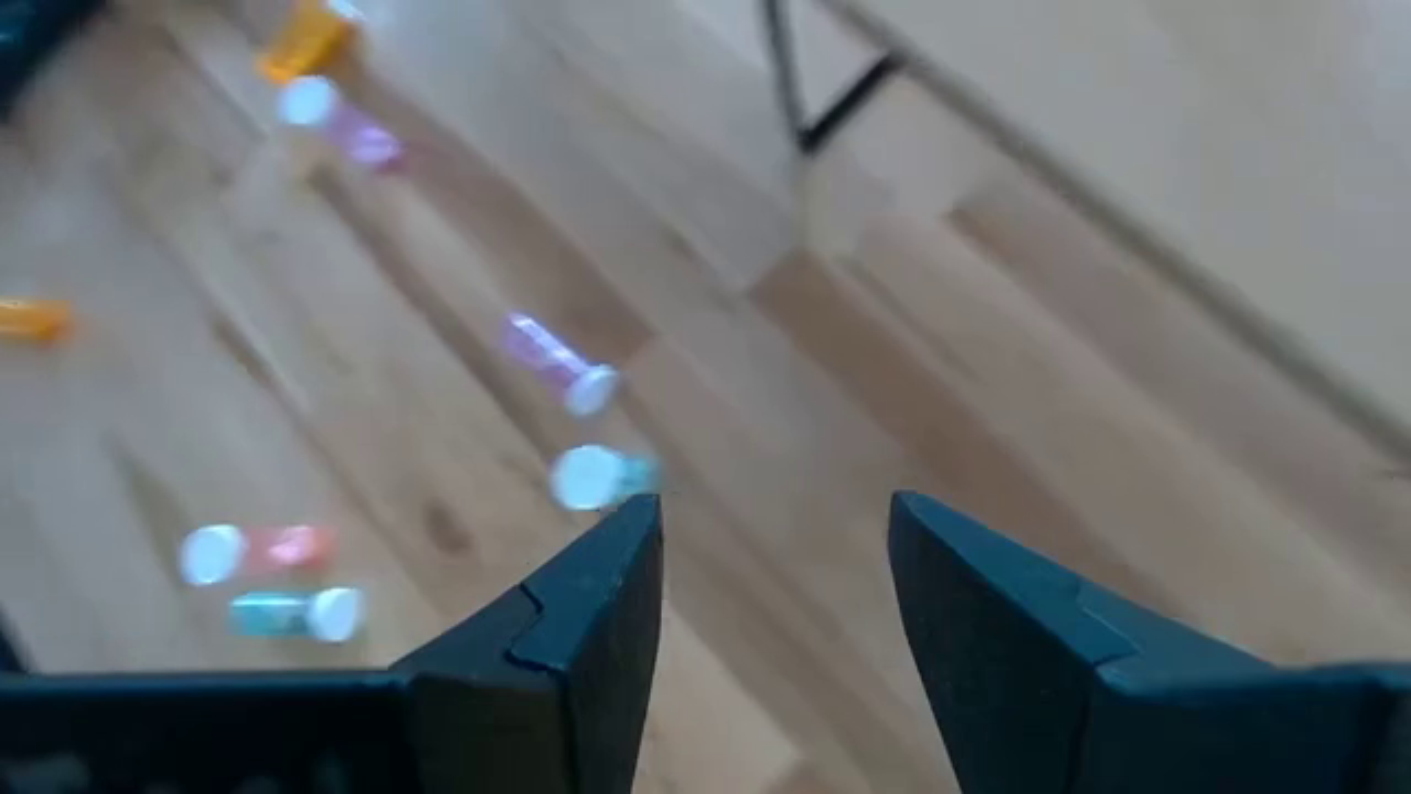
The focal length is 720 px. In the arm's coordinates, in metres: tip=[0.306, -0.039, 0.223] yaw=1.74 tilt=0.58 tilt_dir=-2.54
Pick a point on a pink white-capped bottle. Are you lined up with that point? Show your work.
Pink white-capped bottle: pixel (580, 378)
Going straight down, the gripper lands at: (875, 518)
Offset right in the image ≈ -0.146 m
Offset up in the image ≈ 0.071 m
Image right, in the arm's axes = (cos(yaw), sin(yaw)) = (cos(1.74), sin(1.74)) = (-0.168, 0.986)
Image up, in the arm's axes = (-sin(yaw), cos(yaw)) = (-0.986, -0.168)
Move = offset right * image right + offset up * image up = -0.146 * (-0.168, 0.986) + 0.071 * (-0.986, -0.168) = (-0.045, -0.156) m
New position = tip + move = (0.306, -0.039) + (-0.045, -0.156) = (0.261, -0.195) m
Distance to move = sqrt((-0.045)^2 + (-0.156)^2) = 0.162 m
Lined up (within 0.02 m)? 0.162 >= 0.02, so no
